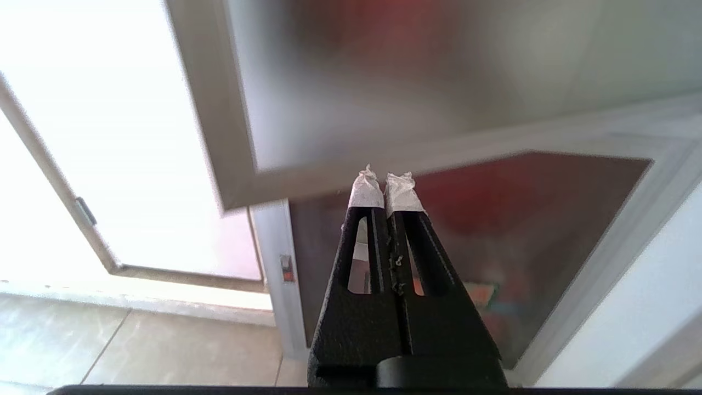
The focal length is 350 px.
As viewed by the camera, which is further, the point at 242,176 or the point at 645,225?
the point at 645,225

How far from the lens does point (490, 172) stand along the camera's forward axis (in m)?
0.534

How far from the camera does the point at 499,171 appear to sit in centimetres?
53.3

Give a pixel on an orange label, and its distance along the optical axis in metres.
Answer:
(482,293), 0.702 metres

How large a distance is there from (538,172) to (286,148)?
1.386 feet

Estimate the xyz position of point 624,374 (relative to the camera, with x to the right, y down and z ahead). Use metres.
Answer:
(0.454, 0.297, 0.582)

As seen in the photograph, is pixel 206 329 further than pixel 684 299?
Yes

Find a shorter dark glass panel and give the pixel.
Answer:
[548,219]

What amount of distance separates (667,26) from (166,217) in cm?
108.2

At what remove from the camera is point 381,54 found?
0.793 ft

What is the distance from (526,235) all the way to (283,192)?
47.6 cm

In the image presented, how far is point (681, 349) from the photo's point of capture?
48.1cm

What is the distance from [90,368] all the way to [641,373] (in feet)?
4.667

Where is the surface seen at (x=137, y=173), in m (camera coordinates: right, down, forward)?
(-0.557, -0.063, 0.908)

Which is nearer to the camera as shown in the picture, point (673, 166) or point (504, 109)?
point (504, 109)

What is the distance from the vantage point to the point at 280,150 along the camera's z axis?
0.258 meters

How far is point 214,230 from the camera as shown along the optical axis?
1.008m

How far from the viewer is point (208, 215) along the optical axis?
0.975m

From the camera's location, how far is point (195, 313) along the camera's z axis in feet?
4.031
